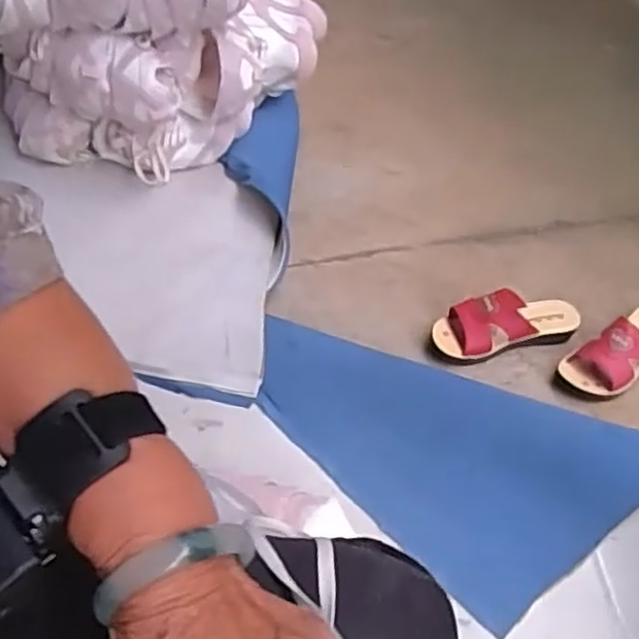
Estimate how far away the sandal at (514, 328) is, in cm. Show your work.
Edge pixels: (430, 344), (576, 309)
True size ≈ 21.9 cm
Size in the image = sqrt((576 - 430)^2 + (344 - 309)^2) = 150 px
Focal length ≈ 720 px
Depth = focal length * true size / size in the image = 720 * 21.9 / 150 = 105.1 cm
